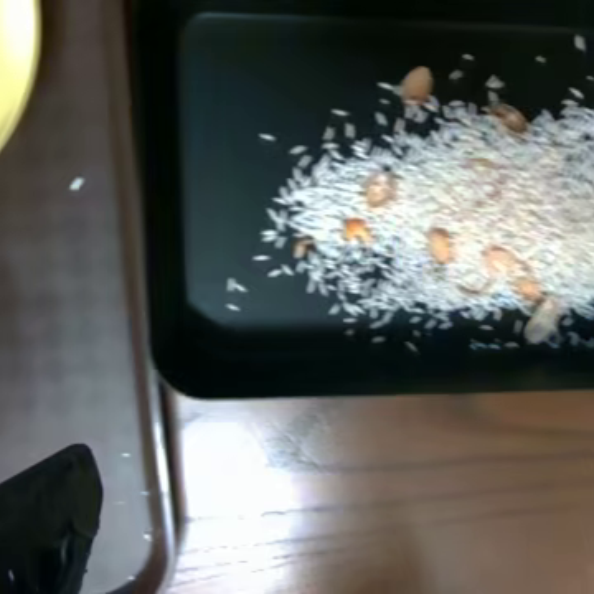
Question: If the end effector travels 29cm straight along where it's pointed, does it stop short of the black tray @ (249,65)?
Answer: Nope

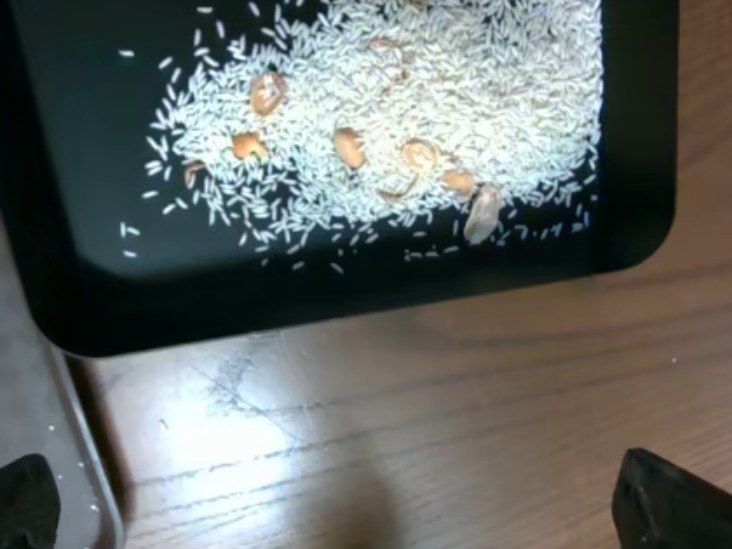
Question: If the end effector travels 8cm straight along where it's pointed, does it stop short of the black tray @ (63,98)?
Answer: Yep

